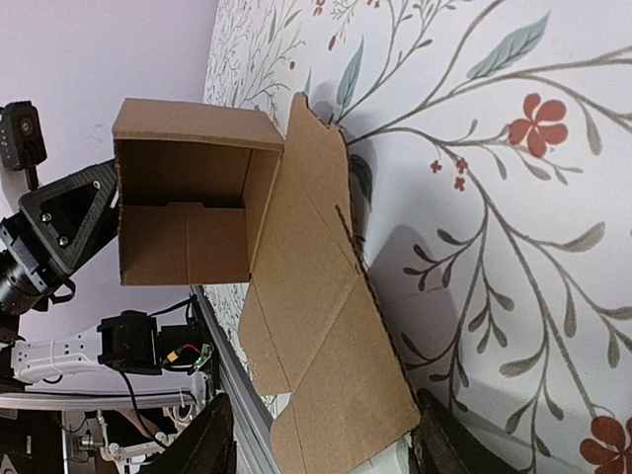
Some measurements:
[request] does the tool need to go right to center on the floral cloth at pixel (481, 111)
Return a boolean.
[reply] true
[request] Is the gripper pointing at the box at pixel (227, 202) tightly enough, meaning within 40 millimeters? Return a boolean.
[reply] false
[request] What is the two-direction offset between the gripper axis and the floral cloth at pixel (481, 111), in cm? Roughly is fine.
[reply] right: 4 centimeters, then up: 8 centimeters
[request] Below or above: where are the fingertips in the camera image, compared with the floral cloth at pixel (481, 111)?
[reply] below
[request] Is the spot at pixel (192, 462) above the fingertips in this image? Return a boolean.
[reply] false
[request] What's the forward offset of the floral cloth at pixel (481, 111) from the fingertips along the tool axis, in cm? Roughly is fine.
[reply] 2 centimeters
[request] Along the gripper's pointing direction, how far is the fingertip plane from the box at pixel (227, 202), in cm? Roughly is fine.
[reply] 18 centimeters
